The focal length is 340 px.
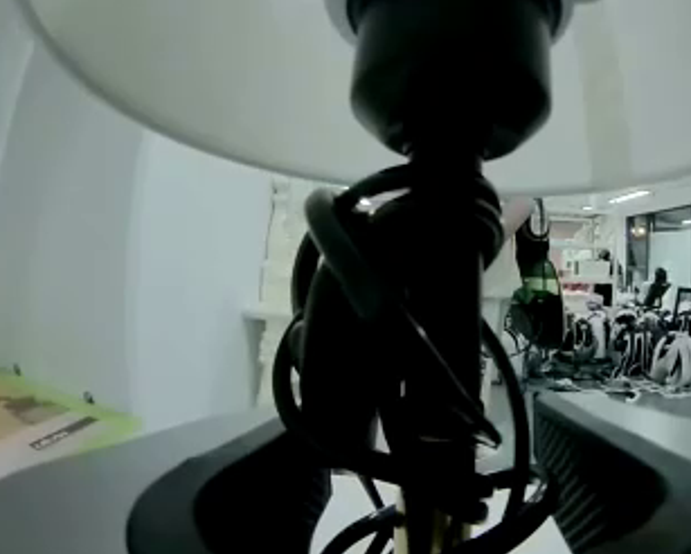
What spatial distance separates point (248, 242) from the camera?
3.505 ft

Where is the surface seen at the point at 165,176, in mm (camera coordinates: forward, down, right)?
(653, -189, -363)

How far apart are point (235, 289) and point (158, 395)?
1.296 feet

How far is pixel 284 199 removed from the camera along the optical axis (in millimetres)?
1242

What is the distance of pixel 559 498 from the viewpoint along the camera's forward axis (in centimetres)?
8.0

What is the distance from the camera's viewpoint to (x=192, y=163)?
28.83 inches

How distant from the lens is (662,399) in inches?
67.22

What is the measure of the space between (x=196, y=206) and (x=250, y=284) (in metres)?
0.386

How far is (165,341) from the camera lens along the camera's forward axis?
70.3 centimetres

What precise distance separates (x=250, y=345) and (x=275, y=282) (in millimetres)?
221

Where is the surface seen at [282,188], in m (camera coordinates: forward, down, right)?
(1.231, -0.317, -0.234)

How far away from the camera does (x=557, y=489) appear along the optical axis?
0.268ft

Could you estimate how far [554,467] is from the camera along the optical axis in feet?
0.284
